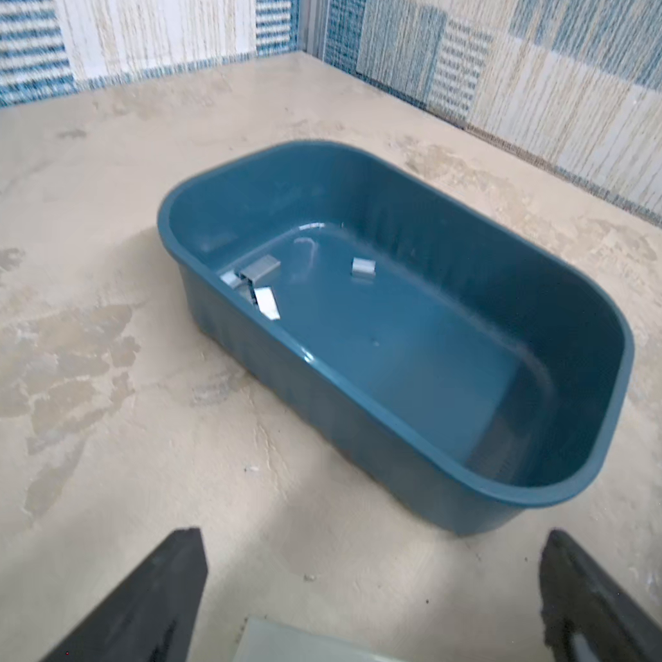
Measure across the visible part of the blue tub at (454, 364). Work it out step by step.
Real span ≈ 24.4 cm
Opposite edges: (221, 166), (596, 473)
Apparent span = √((596 − 221)² + (473 − 166)²) = 485 px
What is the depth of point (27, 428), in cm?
20.1
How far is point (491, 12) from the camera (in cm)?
53.2
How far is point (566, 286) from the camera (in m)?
0.259
